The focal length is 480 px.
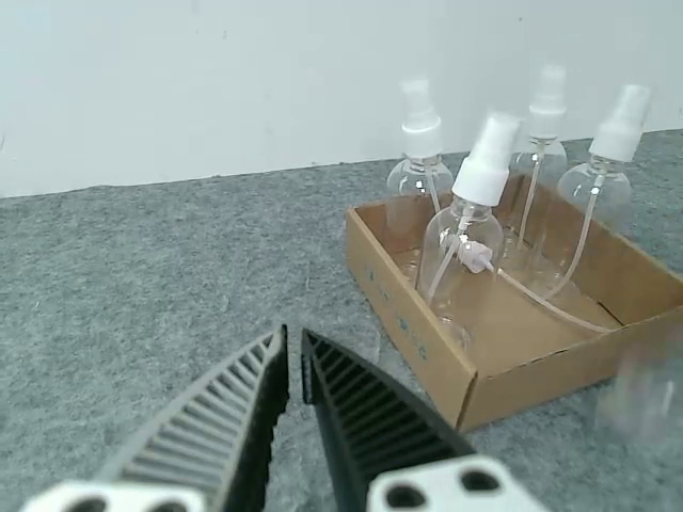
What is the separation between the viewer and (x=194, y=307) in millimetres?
341

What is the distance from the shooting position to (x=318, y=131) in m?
0.487

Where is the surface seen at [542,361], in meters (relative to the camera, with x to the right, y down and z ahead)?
(0.099, 0.050, 0.237)

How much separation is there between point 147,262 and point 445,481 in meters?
0.350

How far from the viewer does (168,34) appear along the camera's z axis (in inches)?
16.03

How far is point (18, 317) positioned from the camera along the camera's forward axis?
0.335 metres

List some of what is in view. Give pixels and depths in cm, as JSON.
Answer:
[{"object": "cardboard box", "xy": [411, 321], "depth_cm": 27.7}]

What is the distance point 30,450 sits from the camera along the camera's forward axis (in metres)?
0.257

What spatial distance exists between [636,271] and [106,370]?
33.5cm

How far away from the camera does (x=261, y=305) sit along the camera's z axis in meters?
0.343

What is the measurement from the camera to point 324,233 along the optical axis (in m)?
0.410

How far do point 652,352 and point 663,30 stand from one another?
0.391 m

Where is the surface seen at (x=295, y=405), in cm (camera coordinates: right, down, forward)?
(-2.4, 8.0, 26.4)

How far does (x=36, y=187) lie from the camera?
1.526 feet

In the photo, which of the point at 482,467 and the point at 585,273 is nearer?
the point at 482,467

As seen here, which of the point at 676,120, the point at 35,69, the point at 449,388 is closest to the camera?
the point at 449,388

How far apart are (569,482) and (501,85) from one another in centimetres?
39.3

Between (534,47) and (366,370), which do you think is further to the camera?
(534,47)
